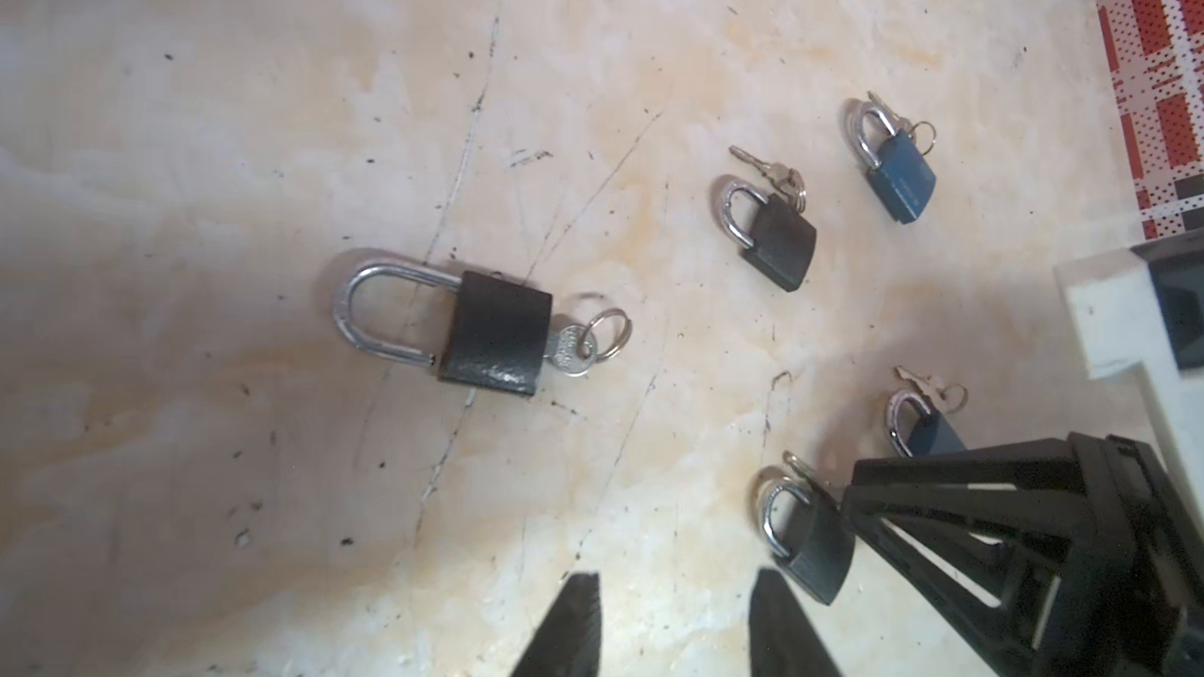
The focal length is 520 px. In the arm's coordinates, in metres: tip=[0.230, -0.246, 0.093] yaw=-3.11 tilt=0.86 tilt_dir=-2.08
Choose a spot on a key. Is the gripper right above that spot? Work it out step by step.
Key: pixel (567, 350)
Where the gripper would land: (531, 540)
Gap right in the picture: about 0.007 m
Gap up in the picture: about 0.056 m
Picture right, in the arm's axes = (cos(yaw), sin(yaw)) = (cos(-3.11), sin(-3.11)) = (-1.000, -0.032)
Picture up, in the arm's axes = (-sin(yaw), cos(yaw)) = (0.032, -1.000)
Move = gap right * picture right + gap up * picture up = 0.007 * (-1.000, -0.032) + 0.056 * (0.032, -1.000) = (-0.005, -0.056) m
Goal = tip + move = (0.230, -0.246) + (-0.005, -0.056) = (0.225, -0.302) m
Distance to move = sqrt((-0.005)^2 + (-0.056)^2) = 0.056 m
Lined up (within 0.02 m)? 0.056 >= 0.02, so no
